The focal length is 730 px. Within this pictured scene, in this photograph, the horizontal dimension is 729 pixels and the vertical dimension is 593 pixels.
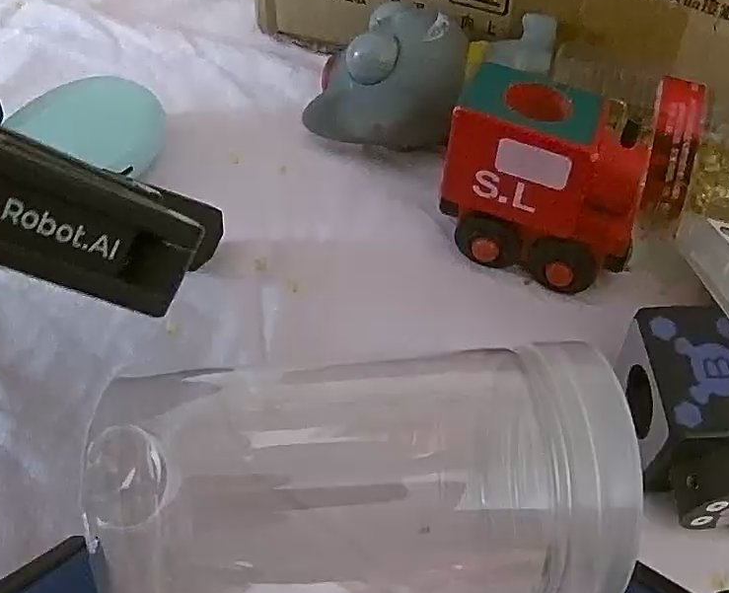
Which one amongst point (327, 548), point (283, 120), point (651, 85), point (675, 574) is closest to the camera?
point (327, 548)

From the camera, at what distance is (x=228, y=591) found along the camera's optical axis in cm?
10.1

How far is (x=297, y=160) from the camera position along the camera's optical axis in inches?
8.99

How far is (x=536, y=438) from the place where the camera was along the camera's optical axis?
0.108m

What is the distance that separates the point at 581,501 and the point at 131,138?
0.556 feet

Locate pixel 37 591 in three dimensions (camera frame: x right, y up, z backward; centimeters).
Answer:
(-5.0, -4.4, -9.7)

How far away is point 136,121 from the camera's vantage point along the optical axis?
0.215 meters

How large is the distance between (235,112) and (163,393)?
0.160 metres

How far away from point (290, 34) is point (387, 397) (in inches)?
7.82

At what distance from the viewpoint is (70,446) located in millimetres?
162

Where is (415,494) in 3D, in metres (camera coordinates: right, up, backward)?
(0.007, -0.029, -0.103)

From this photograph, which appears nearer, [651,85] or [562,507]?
[562,507]

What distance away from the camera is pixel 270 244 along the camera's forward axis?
20.5 cm

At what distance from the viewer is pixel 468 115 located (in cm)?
17.2

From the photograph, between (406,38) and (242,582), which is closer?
(242,582)

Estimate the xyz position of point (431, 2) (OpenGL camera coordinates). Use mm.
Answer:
(23, 100, -235)

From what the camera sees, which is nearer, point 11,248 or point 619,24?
point 11,248

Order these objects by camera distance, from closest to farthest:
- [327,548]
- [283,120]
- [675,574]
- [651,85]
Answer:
[327,548]
[675,574]
[651,85]
[283,120]

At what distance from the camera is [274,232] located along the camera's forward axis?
0.684ft

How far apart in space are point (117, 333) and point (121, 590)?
93 mm

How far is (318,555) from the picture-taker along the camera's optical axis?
10.0cm

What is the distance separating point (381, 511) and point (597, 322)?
112mm

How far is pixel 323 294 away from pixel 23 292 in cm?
8.5
